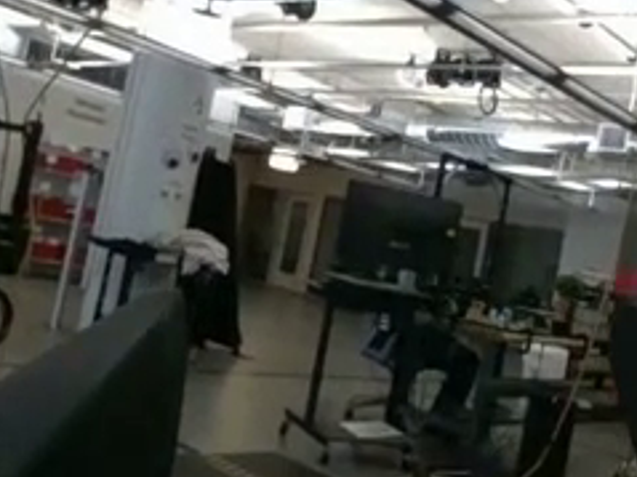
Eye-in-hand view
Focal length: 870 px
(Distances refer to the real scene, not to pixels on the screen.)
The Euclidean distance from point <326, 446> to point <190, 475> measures sixty-two centimetres.
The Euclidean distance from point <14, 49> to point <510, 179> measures two hundred fifty-eight centimetres.
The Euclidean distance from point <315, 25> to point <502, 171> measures one hundred twenty-three centimetres.
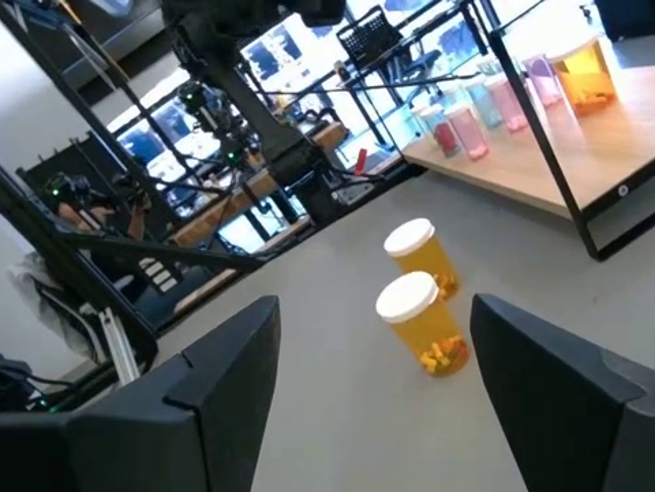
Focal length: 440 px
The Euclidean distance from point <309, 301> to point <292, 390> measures sixteen centimetres.
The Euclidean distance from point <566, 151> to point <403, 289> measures twenty-one centimetres.
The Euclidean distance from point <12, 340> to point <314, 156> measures three hundred twenty-two centimetres.
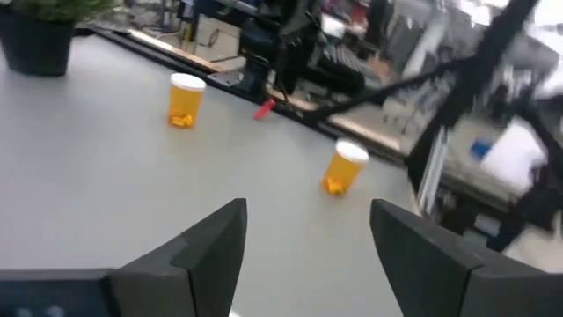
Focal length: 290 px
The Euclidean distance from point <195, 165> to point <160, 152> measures four centimetres.
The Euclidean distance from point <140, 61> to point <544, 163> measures seventy-nine centimetres.
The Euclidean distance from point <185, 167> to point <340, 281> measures twenty-one centimetres.
